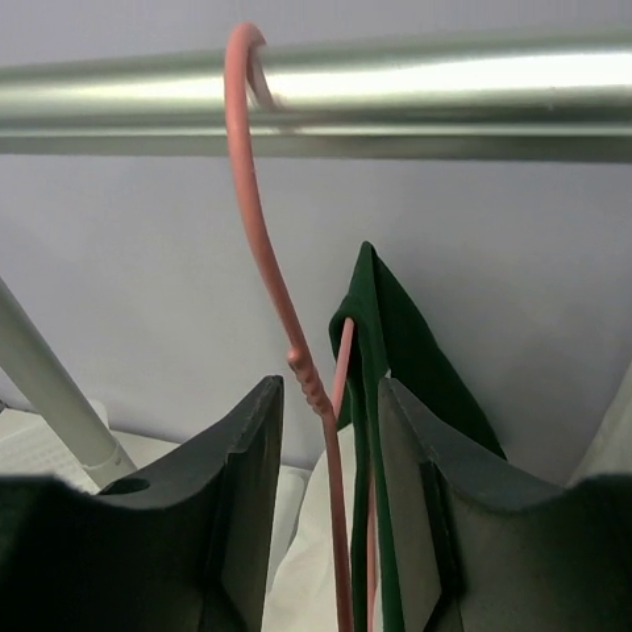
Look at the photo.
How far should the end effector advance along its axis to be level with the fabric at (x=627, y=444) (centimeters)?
5.2 centimeters forward.
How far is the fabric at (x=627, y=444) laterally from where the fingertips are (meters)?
It comes to 0.168 meters right.
